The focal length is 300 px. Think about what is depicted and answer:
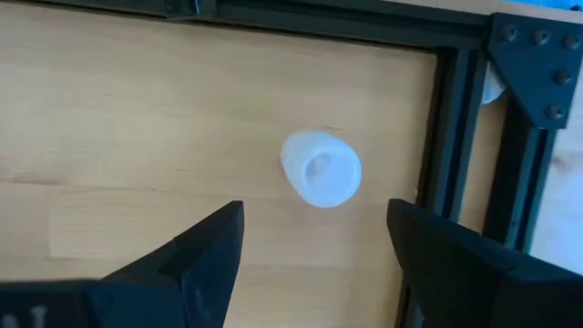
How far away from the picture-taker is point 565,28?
6.45 inches

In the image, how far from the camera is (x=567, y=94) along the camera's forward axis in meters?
0.170

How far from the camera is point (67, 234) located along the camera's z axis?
18.2cm

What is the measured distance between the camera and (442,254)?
3.01 inches

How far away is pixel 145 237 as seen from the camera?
18.7cm

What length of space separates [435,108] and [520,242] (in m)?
0.105

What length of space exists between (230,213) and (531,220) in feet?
0.653

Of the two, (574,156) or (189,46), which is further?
(574,156)

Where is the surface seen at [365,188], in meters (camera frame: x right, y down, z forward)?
(0.049, 0.018, 0.195)

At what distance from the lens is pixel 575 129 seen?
0.652ft

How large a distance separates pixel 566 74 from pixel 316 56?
14.3cm

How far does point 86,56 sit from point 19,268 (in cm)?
13.9

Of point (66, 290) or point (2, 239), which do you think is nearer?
point (66, 290)

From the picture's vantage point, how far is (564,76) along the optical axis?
0.549ft

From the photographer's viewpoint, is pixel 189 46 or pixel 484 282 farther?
pixel 189 46

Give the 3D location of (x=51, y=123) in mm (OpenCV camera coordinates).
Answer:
(-141, -22, 171)

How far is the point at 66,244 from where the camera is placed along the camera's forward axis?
0.183m

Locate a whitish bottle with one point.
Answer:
(320,169)
